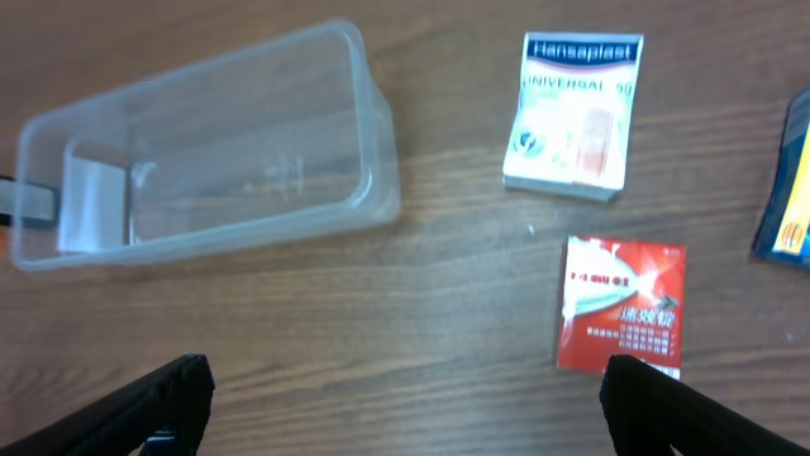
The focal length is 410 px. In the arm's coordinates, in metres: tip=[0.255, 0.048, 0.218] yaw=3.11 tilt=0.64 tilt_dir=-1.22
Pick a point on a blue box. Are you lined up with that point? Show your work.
Blue box: pixel (791, 191)
Where the gripper would land if lowered vertically: (484, 317)
Offset right in the picture ≈ 0.185 m
Offset up in the picture ≈ 0.078 m
Picture right, in the arm's axes = (cos(yaw), sin(yaw)) = (cos(3.11), sin(3.11)) = (-1.000, 0.032)
Picture up, in the arm's axes = (-sin(yaw), cos(yaw)) = (-0.032, -1.000)
Move = offset right × picture right + offset up × picture up = 0.185 × (-1.000, 0.032) + 0.078 × (-0.032, -1.000) = (-0.187, -0.072) m
New position = tip + move = (0.255, 0.048) + (-0.187, -0.072) = (0.068, -0.024) m
Distance to move = √((-0.187)² + (-0.072)²) = 0.200 m
Lined up (within 0.02 m)? 0.200 ≥ 0.02, so no
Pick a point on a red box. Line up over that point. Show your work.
Red box: pixel (624, 305)
Where the gripper would land if lowered vertically: (484, 317)
Offset right in the picture ≈ 0.091 m
Offset up in the picture ≈ 0.010 m
Picture right, in the arm's axes = (cos(yaw), sin(yaw)) = (cos(3.11), sin(3.11)) = (-1.000, 0.032)
Picture up, in the arm's axes = (-sin(yaw), cos(yaw)) = (-0.032, -1.000)
Move = offset right × picture right + offset up × picture up = 0.091 × (-1.000, 0.032) + 0.010 × (-0.032, -1.000) = (-0.091, -0.007) m
New position = tip + move = (0.255, 0.048) + (-0.091, -0.007) = (0.164, 0.041) m
Distance to move = √((-0.091)² + (-0.007)²) = 0.091 m
Lined up to begin with (within 0.02 m)? 0.091 ≥ 0.02, so no
